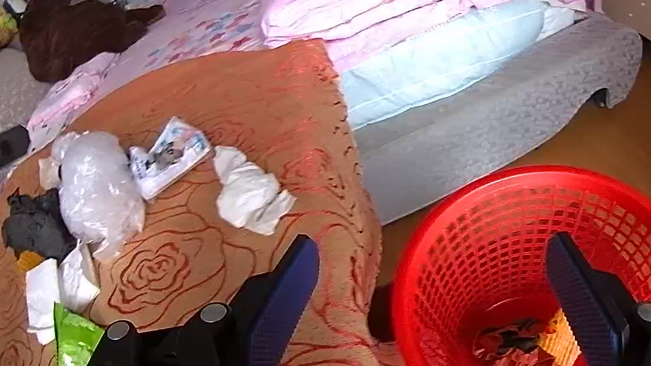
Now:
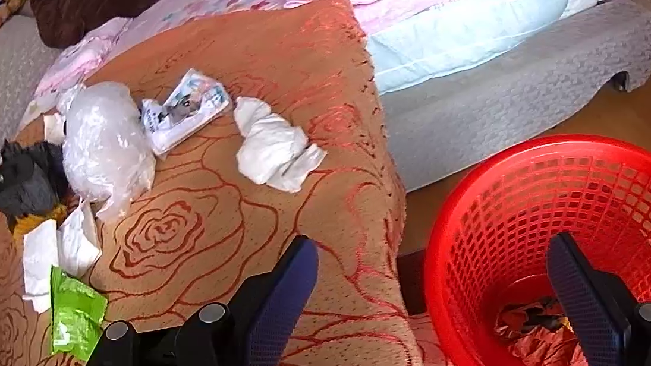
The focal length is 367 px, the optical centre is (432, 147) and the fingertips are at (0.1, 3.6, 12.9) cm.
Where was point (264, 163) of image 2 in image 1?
[241, 208]
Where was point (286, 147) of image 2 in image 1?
[260, 194]
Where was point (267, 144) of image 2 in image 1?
[243, 191]
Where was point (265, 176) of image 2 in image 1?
[242, 220]
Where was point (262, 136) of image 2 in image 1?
[238, 184]
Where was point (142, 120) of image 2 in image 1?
[131, 167]
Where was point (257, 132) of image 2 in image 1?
[234, 181]
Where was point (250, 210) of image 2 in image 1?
[231, 251]
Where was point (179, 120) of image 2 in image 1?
[164, 167]
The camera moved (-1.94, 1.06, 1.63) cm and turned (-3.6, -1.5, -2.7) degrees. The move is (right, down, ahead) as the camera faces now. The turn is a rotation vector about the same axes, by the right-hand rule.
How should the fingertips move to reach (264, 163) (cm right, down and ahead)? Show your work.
Match in image 1: (241, 208)
Lens distortion: too large to triangulate
Depth ≈ 19.0 cm
Right of the camera ≈ -9.4 cm
Down from the camera ≈ 0.9 cm
From the fingertips = (right, down, depth) - fingertips = (-9.4, 0.9, 19.0) - (0.1, 3.6, 12.9) = (-9.5, -2.7, 6.1) cm
Would the fingertips close on that exact spot? no
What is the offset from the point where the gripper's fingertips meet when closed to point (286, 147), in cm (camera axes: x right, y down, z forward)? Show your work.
Match in image 1: (260, 194)
Lens distortion: too large to triangulate
Depth ≈ 19.5 cm
Right of the camera ≈ -8.2 cm
Down from the camera ≈ 0.0 cm
From the fingertips = (right, down, depth) - fingertips = (-8.2, 0.0, 19.5) - (0.1, 3.6, 12.9) = (-8.3, -3.6, 6.6) cm
Would the fingertips close on that exact spot? no
